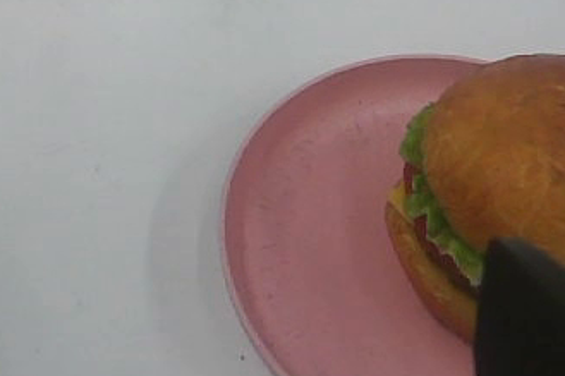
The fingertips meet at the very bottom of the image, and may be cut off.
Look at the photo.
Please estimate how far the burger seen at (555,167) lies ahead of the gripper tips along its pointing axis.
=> 166 mm in the pointing direction.
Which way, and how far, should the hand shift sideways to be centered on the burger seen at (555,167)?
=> 108 mm to the right.
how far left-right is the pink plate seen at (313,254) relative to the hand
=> It's 34 mm to the right.
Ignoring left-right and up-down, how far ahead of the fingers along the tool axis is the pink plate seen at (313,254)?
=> The pink plate seen at (313,254) is 226 mm ahead.
